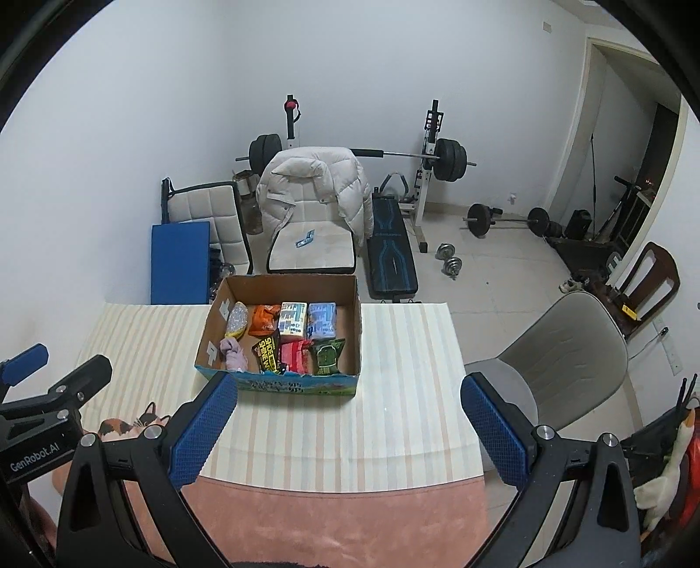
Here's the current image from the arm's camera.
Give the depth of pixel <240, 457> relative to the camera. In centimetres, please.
The depth is 41.2 cm.
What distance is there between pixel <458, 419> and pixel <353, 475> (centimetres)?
roughly 23.6 cm
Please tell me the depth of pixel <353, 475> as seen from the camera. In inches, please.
Around 16.0 in.
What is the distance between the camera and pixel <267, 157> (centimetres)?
Estimated at 147.1 cm.
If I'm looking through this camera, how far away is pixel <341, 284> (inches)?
It's roughly 23.7 in from the lens.
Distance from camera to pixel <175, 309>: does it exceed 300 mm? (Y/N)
Y
